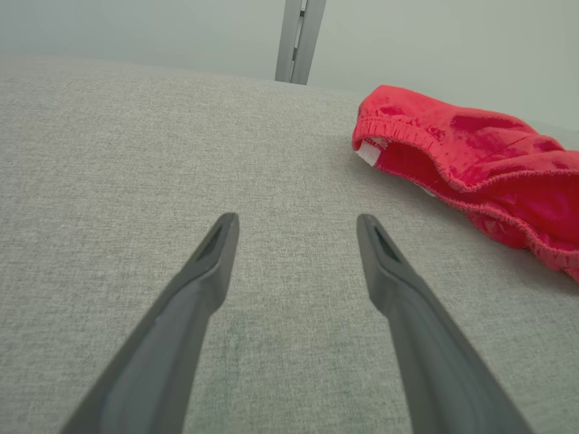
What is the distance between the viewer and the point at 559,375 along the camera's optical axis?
155 millimetres

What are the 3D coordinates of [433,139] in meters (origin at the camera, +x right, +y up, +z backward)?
(0.099, 0.053, -0.197)

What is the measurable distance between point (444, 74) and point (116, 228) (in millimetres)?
807

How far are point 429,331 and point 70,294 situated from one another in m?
0.15

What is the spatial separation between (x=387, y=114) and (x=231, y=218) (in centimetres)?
16.4

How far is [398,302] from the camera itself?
0.07 metres

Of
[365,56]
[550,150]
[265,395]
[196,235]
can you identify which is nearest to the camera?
[265,395]

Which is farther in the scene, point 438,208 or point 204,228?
point 438,208

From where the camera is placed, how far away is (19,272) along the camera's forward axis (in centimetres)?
13.6

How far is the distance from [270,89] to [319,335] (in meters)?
0.28

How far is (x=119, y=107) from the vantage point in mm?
243

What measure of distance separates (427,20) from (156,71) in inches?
23.33

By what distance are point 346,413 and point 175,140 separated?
0.670ft

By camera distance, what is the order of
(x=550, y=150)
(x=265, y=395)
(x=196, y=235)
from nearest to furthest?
(x=265, y=395)
(x=196, y=235)
(x=550, y=150)

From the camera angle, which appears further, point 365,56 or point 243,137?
point 365,56

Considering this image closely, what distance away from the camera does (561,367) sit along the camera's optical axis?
158 millimetres

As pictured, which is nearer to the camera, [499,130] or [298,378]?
[298,378]

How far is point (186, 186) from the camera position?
192 mm

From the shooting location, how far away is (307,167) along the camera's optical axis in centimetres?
22.7

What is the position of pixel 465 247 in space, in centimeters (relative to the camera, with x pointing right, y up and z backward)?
(12.2, -2.1, -20.1)

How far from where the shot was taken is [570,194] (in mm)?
180

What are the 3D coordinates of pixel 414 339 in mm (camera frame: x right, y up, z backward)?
(28, -28, -67)

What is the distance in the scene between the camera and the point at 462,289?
7.01 inches
